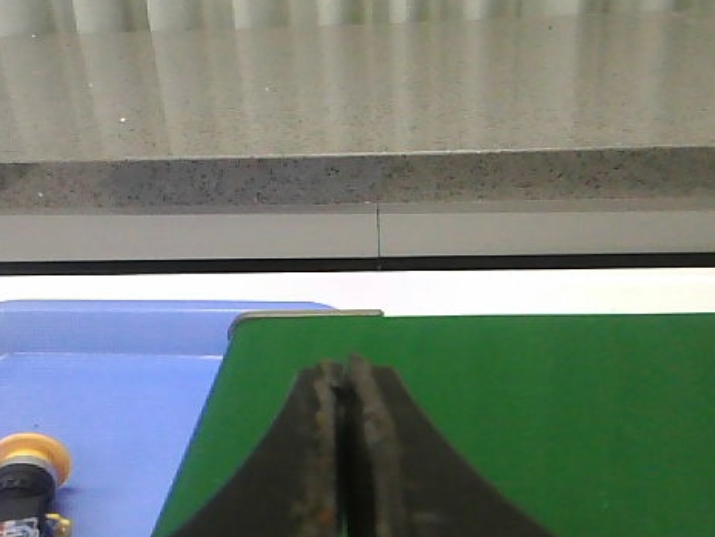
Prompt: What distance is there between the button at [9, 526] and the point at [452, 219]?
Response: About 353 mm

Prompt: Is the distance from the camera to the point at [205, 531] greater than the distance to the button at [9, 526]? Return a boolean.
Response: False

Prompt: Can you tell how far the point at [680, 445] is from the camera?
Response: About 289 mm

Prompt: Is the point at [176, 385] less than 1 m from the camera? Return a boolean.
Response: True

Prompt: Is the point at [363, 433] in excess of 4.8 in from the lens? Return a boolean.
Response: False

